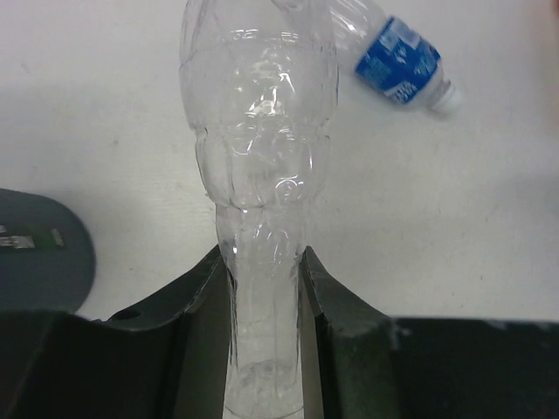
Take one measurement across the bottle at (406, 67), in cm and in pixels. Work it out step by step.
Actual span ≈ 16.0 cm
Endpoints: (333, 20), (461, 103)
Apparent span = sqrt((461 - 333)^2 + (103 - 20)^2) = 153 px
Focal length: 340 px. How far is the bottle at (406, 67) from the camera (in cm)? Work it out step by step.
Depth = focal length * actual span / apparent span = 340 * 16.0 / 153 = 35.6 cm
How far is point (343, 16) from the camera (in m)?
0.350
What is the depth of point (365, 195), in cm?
39.5
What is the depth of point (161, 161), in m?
0.391
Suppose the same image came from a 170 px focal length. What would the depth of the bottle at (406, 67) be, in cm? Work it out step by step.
Depth = focal length * actual span / apparent span = 170 * 16.0 / 153 = 17.8 cm
